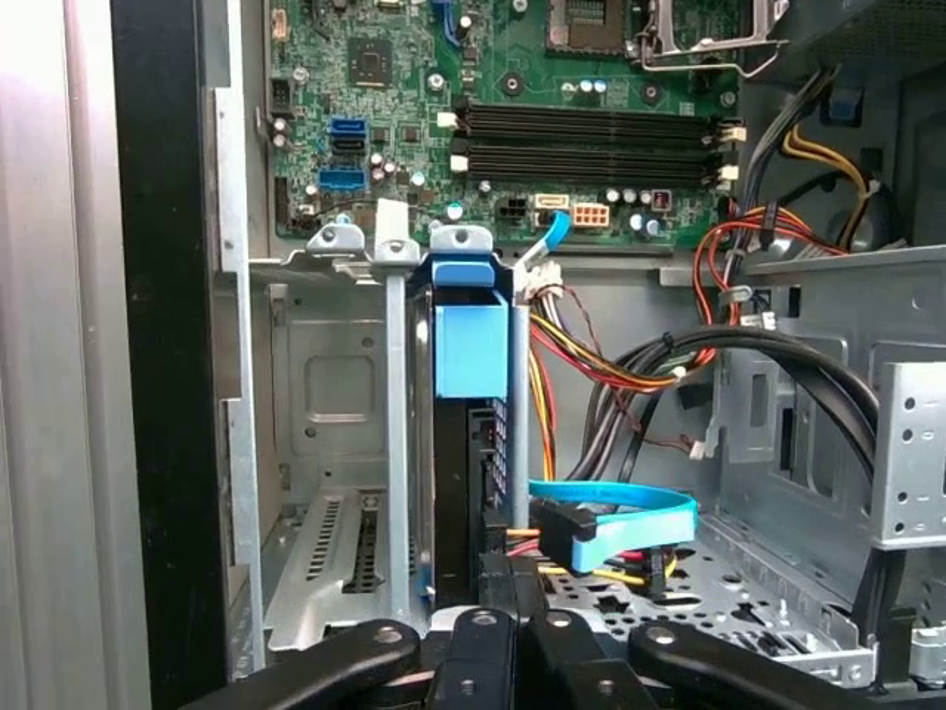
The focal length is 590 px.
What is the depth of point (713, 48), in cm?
29.4
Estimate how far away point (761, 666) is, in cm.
9.8
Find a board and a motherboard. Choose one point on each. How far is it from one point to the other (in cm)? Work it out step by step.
Board: at (317, 55), depth ≈ 28.6 cm
Motherboard: at (497, 114), depth ≈ 29.6 cm
Offset across the image ≈ 9.3 cm
Depth offset = 29.6 − 28.6 = 1.0 cm
Distance = √(offset across the image² + depth offset²) = √(9.3² + 1.0²) = 9.4 cm
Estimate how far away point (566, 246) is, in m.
0.318
